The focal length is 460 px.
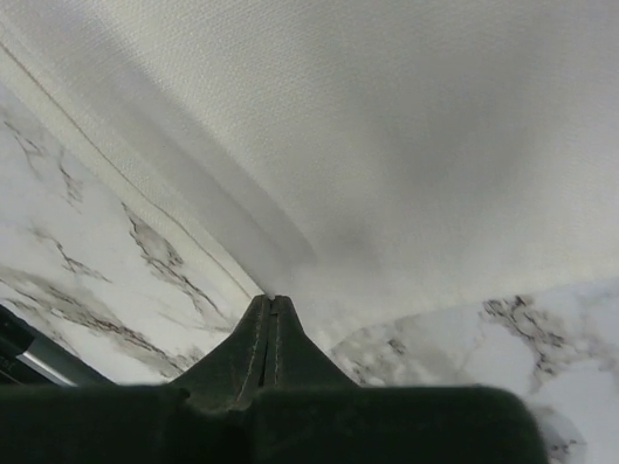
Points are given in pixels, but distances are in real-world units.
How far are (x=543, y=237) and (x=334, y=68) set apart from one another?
0.083 m

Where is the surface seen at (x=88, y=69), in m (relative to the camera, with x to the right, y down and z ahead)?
(-0.060, -0.044, 0.123)

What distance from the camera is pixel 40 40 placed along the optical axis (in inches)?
4.70

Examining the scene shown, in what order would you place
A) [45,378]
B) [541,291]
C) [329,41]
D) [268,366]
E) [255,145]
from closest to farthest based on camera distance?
[268,366]
[329,41]
[255,145]
[541,291]
[45,378]

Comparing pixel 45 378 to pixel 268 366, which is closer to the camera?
pixel 268 366

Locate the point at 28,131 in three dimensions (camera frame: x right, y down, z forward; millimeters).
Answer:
(-88, -31, 140)

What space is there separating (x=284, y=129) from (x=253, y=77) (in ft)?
0.054

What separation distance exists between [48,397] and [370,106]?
0.105 m

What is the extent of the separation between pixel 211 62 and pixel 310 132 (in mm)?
32

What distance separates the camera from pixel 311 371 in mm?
85

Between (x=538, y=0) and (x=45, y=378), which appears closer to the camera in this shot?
(x=538, y=0)

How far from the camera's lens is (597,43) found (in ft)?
0.345

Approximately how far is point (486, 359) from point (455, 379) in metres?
0.019

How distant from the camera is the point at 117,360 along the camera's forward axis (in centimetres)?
22.7

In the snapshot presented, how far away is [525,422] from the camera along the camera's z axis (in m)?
0.033

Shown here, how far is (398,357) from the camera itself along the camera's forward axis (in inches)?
7.65

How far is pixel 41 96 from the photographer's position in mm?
131

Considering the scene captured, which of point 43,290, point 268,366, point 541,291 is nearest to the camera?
point 268,366

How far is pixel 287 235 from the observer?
155mm

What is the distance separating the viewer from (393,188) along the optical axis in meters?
0.137

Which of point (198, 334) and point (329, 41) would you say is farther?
point (198, 334)

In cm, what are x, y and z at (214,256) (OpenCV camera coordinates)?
(-3.5, 0.9, 16.7)

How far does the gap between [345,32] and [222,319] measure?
0.127 metres
